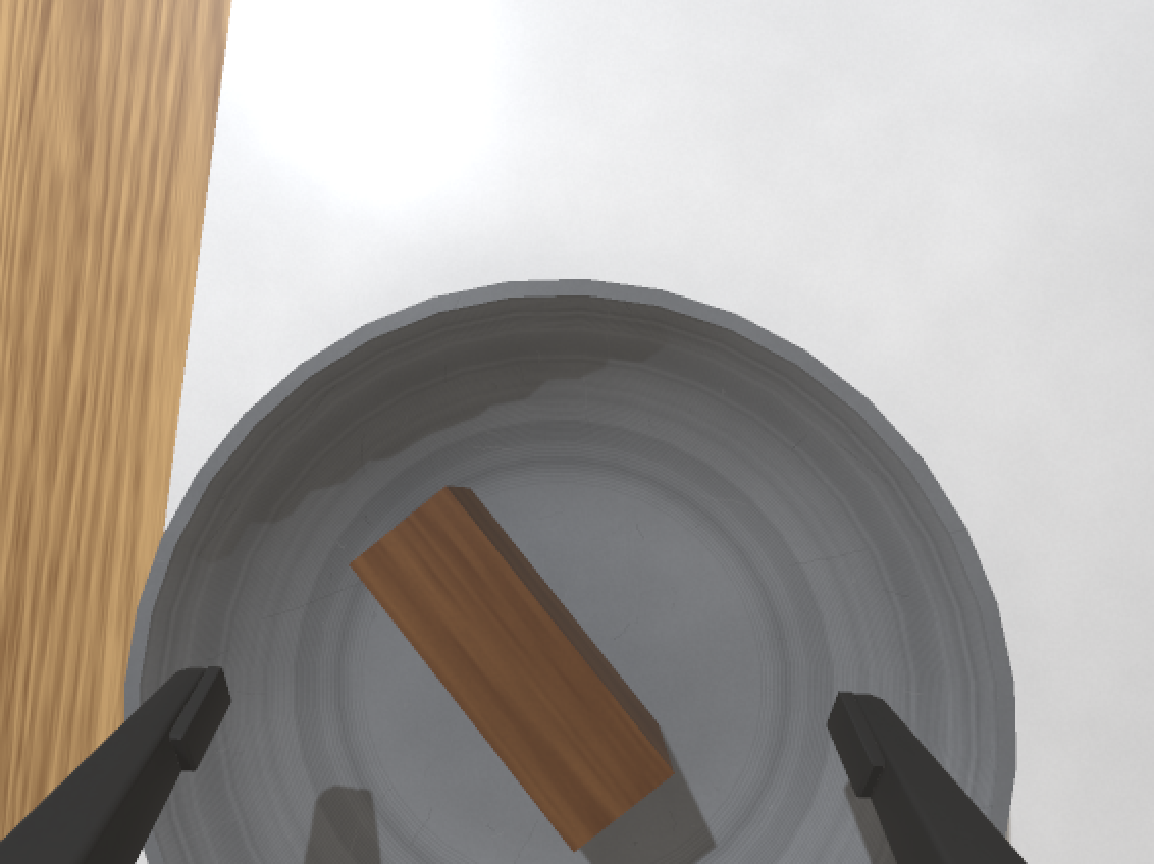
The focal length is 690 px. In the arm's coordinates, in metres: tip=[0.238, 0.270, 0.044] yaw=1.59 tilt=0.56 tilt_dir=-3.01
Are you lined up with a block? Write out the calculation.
Block: pixel (516, 663)
Spot straight below the gripper: (533, 685)
Gap right in the image ≈ -0.004 m
Gap up in the image ≈ 0.004 m
Image right, in the arm's axes = (cos(yaw), sin(yaw)) = (cos(1.59), sin(1.59)) = (-0.019, 1.000)
Image up, in the arm's axes = (-sin(yaw), cos(yaw)) = (-1.000, -0.019)
Move = gap right · image right + gap up · image up = -0.004 · (-0.019, 1.000) + 0.004 · (-1.000, -0.019) = (-0.004, -0.004) m
New position = tip + move = (0.238, 0.270) + (-0.004, -0.004) = (0.234, 0.266) m
Distance to move = √((-0.004)² + (-0.004)²) = 0.006 m
Lined up (within 0.02 m)? 0.006 < 0.02, so yes
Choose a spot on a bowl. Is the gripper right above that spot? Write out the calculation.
Bowl: pixel (673, 567)
Spot straight below the gripper: (533, 685)
Gap right in the image ≈ 0.027 m
Gap up in the image ≈ 0.019 m
Image right, in the arm's axes = (cos(yaw), sin(yaw)) = (cos(1.59), sin(1.59)) = (-0.019, 1.000)
Image up, in the arm's axes = (-sin(yaw), cos(yaw)) = (-1.000, -0.019)
Move = gap right · image right + gap up · image up = 0.027 · (-0.019, 1.000) + 0.019 · (-1.000, -0.019) = (-0.020, 0.027) m
New position = tip + move = (0.238, 0.270) + (-0.020, 0.027) = (0.218, 0.297) m
Distance to move = √((-0.020)² + 0.027²) = 0.034 m
Lined up (within 0.02 m)? 0.034 ≥ 0.02, so no
